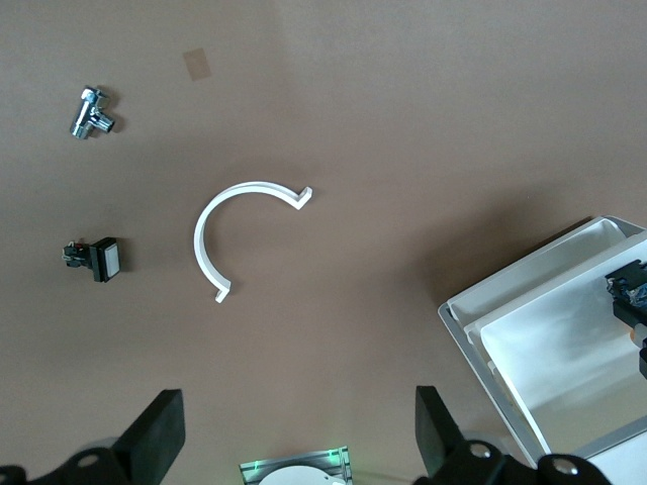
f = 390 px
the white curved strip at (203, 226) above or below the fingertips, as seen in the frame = above
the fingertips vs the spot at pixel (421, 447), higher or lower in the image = higher
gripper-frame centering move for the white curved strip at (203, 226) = left by 15 cm, then up by 6 cm
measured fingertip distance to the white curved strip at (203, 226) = 38 cm
